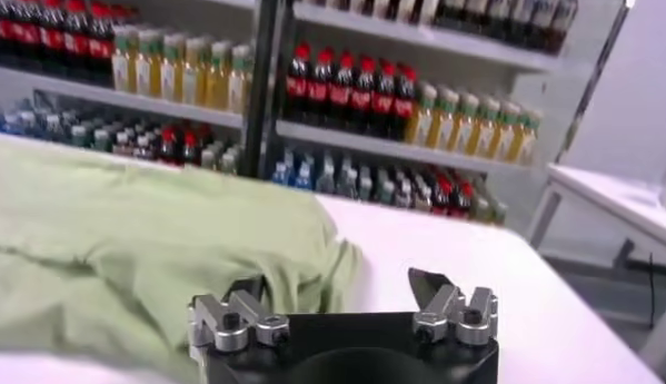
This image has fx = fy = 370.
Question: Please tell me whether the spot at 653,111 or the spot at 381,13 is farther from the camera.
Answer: The spot at 653,111.

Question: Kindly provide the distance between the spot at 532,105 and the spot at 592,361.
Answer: 123 cm.

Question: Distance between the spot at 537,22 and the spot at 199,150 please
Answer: 117 cm.

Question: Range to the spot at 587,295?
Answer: 209 cm.

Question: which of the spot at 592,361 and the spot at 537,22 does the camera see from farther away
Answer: The spot at 537,22.

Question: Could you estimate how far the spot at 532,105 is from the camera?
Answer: 135 cm.

